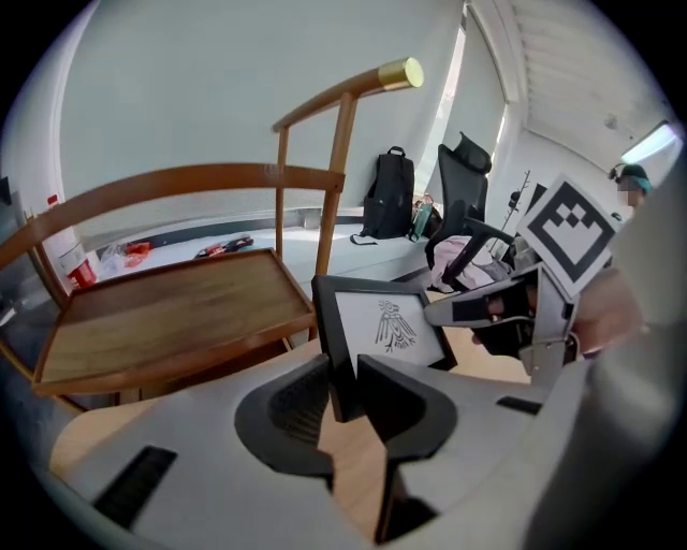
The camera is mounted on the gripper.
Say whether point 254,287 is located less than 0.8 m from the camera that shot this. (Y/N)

Y

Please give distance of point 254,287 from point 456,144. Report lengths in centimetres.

Looks like 182.7 cm.

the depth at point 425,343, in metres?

It's about 0.149 m away.

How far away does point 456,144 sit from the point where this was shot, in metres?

Close to 1.031 m.

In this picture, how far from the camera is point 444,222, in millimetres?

The depth is 741 mm.

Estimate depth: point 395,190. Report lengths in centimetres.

Close to 79.3 cm.

